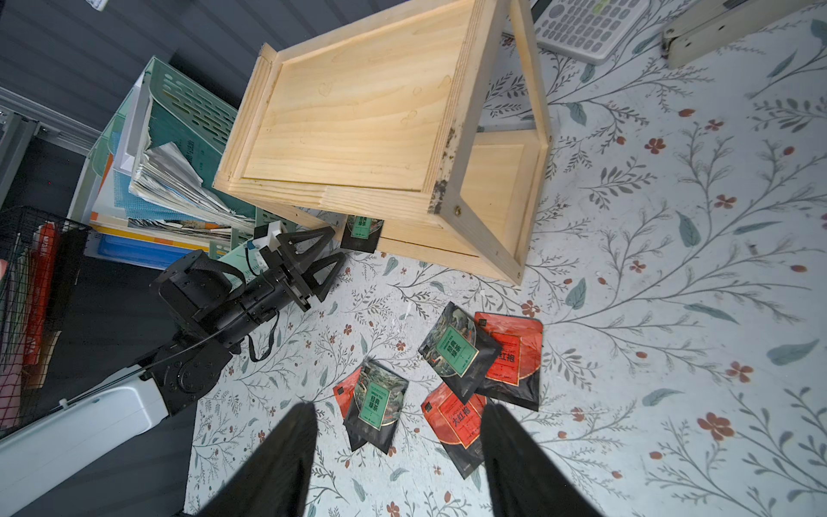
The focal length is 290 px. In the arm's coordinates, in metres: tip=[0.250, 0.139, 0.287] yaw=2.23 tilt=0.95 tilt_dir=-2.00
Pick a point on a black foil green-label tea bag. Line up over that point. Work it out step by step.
Black foil green-label tea bag: at (461, 350)
Spot straight below the gripper: (541, 381)
Gap right in the image ≈ -0.087 m
Gap up in the image ≈ 0.031 m
Image right, in the arm's axes = (cos(yaw), sin(yaw)) = (cos(2.23), sin(2.23)) = (-0.612, 0.790)
Image up, in the arm's axes = (-sin(yaw), cos(yaw)) = (-0.790, -0.612)
Move = gap right · image right + gap up · image up = -0.087 · (-0.612, 0.790) + 0.031 · (-0.790, -0.612) = (0.029, -0.088) m
Target = tip + move = (0.250, 0.139) + (0.029, -0.088) = (0.279, 0.051) m
Distance to move = √(0.029² + (-0.088)²) = 0.093 m
Already lined up (within 0.02 m)? 0.093 ≥ 0.02, so no
